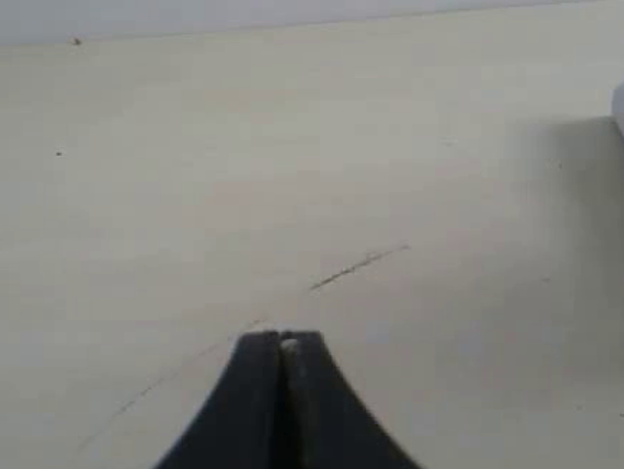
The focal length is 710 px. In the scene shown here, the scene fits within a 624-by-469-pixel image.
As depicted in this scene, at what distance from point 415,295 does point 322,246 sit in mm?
65

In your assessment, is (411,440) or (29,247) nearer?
(411,440)

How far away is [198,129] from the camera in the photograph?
0.53 m

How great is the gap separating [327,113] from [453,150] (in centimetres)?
10.5

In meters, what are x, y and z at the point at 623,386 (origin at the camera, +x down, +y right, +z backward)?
(0.066, 0.135, -0.325)

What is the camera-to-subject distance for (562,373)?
1.092ft

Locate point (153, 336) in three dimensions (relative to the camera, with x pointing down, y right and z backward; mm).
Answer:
(53, -82, -365)

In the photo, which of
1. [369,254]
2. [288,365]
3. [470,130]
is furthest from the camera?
[470,130]

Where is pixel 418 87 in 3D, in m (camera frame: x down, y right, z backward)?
(-0.115, 0.083, -0.555)

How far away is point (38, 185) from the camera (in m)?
0.48

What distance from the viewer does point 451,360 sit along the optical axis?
1.120ft

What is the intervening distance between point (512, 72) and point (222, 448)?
53.1 cm

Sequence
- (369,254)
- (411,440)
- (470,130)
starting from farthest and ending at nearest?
(470,130) > (369,254) > (411,440)

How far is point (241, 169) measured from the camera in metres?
0.48

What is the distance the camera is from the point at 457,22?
649 mm

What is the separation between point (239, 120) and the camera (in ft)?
1.75

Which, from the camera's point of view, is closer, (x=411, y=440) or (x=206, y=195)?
(x=411, y=440)

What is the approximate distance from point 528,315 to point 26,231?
0.30 meters

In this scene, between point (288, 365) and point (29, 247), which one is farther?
point (29, 247)

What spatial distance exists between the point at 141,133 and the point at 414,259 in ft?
0.80

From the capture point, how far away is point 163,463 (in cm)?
7.9

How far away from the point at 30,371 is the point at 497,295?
0.24 meters

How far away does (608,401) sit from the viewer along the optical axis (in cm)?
31.9
